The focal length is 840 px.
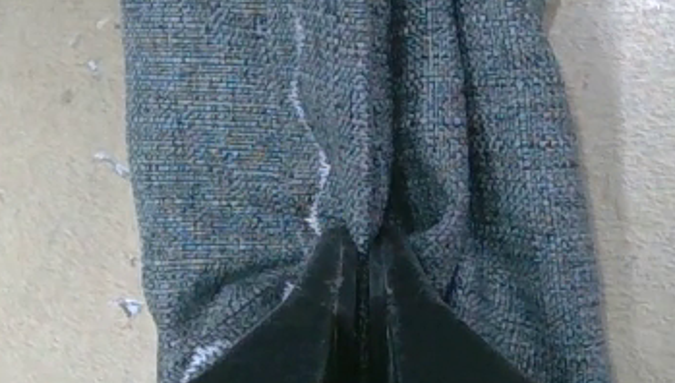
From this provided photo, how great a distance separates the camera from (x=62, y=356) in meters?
0.191

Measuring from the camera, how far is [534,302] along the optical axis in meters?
0.142

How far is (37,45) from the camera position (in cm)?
19.4

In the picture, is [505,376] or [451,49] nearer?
[505,376]

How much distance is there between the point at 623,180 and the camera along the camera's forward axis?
141 mm

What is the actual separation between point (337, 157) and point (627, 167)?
4.9cm

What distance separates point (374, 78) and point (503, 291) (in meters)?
0.043

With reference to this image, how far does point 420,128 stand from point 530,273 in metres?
0.031

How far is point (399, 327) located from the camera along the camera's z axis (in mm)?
97

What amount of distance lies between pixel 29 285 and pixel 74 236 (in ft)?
0.056

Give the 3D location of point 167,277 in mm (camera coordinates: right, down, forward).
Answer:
(-31, 15, 155)

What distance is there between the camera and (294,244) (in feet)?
0.492

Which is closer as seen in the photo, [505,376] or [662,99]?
[505,376]

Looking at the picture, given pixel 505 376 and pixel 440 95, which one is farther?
pixel 440 95

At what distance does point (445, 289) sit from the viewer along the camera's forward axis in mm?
142

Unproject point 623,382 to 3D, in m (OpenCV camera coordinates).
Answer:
(0.049, 0.032, 0.141)

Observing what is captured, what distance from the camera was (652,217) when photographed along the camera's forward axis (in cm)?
13.9

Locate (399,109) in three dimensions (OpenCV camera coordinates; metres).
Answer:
(0.011, -0.014, 0.144)

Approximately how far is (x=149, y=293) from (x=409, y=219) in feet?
0.165

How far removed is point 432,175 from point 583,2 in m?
0.040

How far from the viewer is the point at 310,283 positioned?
11.5 centimetres
